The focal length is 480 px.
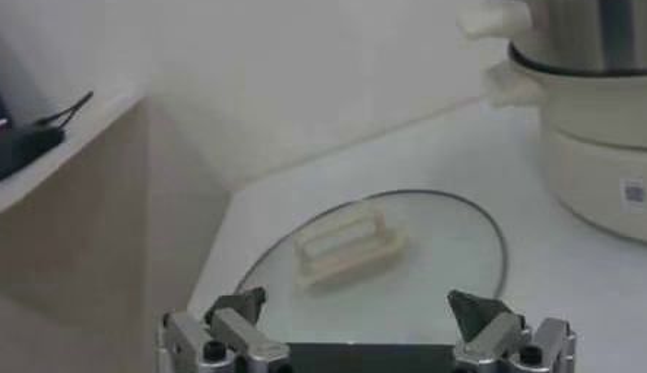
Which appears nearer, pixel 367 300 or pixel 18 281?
pixel 367 300

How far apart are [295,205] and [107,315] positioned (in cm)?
50.4

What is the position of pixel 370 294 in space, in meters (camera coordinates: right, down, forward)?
(0.042, 0.097, 0.432)

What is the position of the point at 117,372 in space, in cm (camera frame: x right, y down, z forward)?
(-41.6, 37.4, 98.5)

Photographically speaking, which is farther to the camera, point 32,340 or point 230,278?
point 32,340

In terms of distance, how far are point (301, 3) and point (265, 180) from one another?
0.270 metres

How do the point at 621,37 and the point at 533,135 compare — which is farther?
the point at 533,135

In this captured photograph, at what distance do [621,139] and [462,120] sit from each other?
344 millimetres

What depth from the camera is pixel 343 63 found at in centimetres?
68.9

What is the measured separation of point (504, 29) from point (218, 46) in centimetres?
44.7

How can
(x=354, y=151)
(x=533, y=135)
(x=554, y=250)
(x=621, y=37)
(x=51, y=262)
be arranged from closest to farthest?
(x=621, y=37), (x=554, y=250), (x=533, y=135), (x=354, y=151), (x=51, y=262)

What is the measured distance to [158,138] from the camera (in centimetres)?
75.3

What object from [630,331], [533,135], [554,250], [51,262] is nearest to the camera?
[630,331]

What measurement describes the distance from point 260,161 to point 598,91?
1.760 feet

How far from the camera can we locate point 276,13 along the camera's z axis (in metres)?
0.661

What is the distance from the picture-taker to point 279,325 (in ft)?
1.453

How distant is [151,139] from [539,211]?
0.573m

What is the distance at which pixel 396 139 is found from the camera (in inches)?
27.51

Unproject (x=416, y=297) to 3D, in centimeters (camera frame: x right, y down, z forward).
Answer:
(8.0, 9.5, 40.9)

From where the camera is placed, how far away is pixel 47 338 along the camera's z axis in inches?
37.06

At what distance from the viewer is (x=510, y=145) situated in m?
0.559

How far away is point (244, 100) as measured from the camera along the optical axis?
721 mm

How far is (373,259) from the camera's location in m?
0.437
